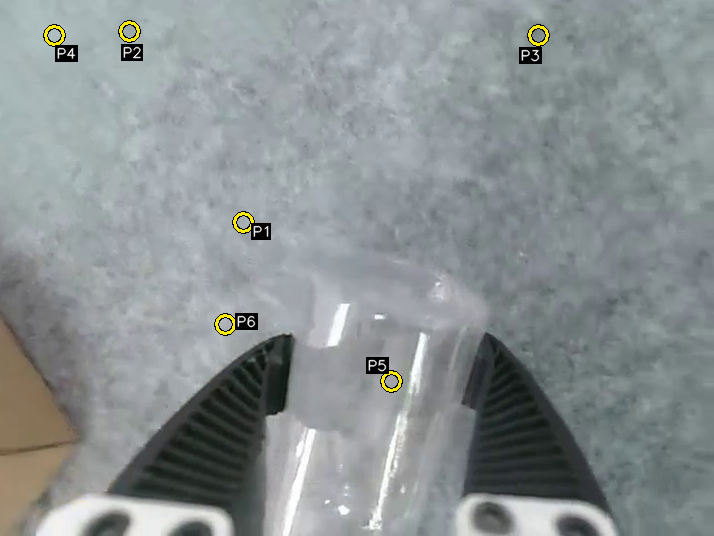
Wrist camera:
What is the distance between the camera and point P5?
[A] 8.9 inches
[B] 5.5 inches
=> B
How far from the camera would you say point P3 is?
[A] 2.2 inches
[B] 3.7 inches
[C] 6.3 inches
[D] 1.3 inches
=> C
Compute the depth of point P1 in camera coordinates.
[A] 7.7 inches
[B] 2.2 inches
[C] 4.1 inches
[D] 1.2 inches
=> A
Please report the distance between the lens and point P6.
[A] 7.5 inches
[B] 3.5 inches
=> A
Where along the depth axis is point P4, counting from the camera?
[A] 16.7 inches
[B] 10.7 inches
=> B
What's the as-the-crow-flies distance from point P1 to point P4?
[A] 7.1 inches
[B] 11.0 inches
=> A
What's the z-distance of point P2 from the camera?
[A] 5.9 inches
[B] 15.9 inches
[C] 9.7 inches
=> C
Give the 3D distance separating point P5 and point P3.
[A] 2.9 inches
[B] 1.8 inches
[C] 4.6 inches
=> C
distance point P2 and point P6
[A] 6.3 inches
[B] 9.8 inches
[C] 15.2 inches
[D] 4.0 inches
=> A
